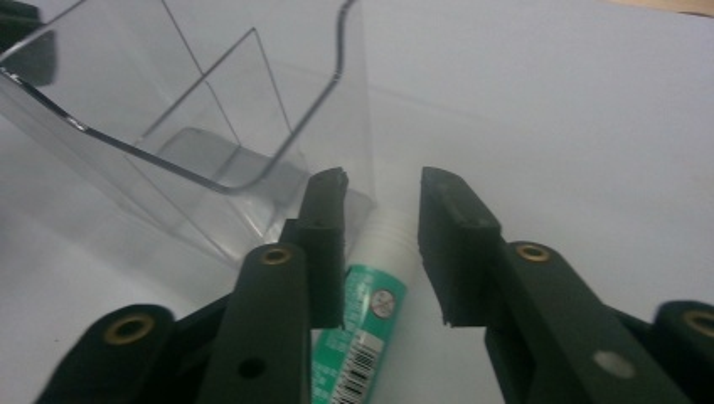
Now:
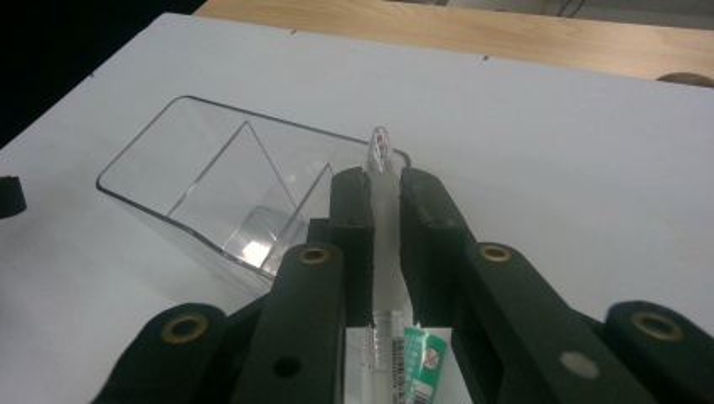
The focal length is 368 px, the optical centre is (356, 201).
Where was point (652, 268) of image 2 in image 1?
[660, 208]
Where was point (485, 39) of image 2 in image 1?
out of view
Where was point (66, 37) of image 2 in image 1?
out of view
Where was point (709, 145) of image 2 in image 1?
out of view
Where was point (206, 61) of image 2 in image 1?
out of view
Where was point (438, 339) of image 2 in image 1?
[395, 278]
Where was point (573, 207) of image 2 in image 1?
[567, 140]
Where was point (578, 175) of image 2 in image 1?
[574, 106]
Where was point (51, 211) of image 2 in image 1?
out of view
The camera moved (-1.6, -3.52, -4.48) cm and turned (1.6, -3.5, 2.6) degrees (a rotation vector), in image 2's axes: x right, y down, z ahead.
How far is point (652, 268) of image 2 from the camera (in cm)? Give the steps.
Same point in image 1: (660, 208)
Lens distortion: small
With the camera's turn undone = (660, 208) rotated by (-1.6, 3.5, -2.6) degrees = (700, 204)
Shift in y = 204 - 268 = -64 px
Pixels from centre = 204 - 201 = 3 px
Depth = (focal length * move down - pixels from centre * move ahead) / shift = (368 * (-3.52) - 3 * (-4.48)) / (-64) = (-1295.36 - (-13.44)) / (-64) = -1281.92 / (-64) = 20.0 cm
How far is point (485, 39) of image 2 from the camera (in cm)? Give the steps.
Same point in image 1: out of view, so can't triangulate
Estimated depth ≈ 36.0 cm
